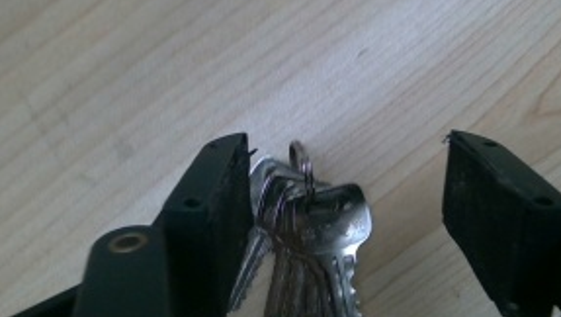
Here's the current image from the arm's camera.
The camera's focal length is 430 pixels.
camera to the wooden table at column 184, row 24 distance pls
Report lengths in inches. 5.7 inches
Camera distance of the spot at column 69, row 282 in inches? 5.8 inches
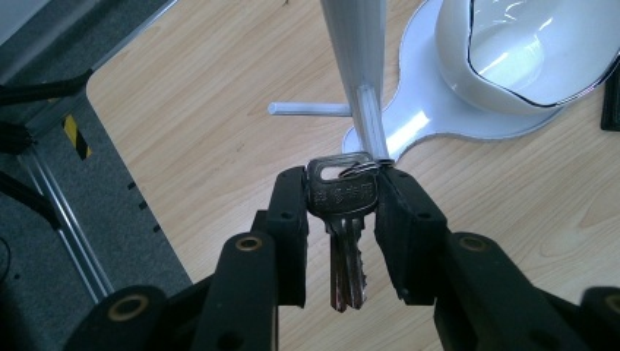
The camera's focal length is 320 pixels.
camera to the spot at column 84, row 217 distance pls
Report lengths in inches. 43.9 inches
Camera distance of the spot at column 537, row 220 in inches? 11.5 inches
